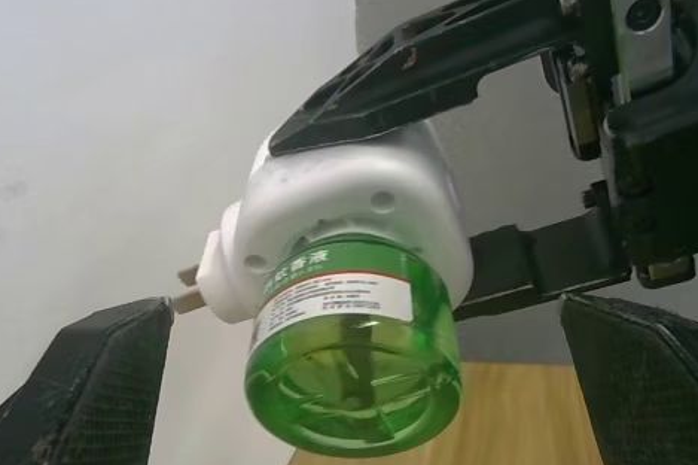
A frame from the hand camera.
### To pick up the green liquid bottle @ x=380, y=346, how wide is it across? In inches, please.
Somewhere near 1.5 in.

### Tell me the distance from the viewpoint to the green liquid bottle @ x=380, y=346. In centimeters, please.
It's about 10.6 cm away.

